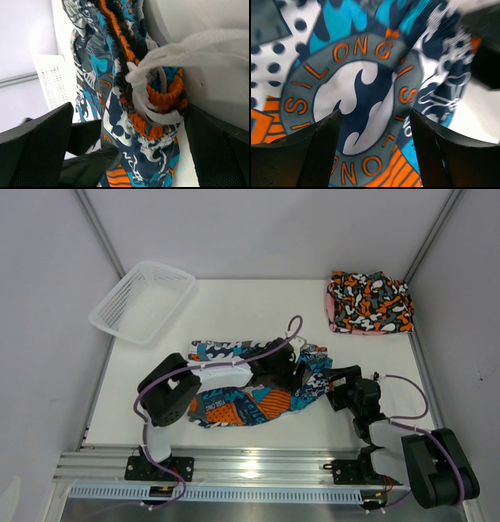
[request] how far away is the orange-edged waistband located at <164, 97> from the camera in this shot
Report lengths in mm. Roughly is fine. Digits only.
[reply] 120
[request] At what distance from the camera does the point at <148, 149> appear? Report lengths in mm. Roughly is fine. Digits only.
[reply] 136
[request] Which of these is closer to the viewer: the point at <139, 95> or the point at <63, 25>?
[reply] point at <139, 95>
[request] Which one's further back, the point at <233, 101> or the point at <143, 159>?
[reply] point at <143, 159>
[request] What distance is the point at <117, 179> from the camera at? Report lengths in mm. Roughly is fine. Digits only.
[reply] 243
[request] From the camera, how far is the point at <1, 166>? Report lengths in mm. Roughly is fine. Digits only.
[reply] 71
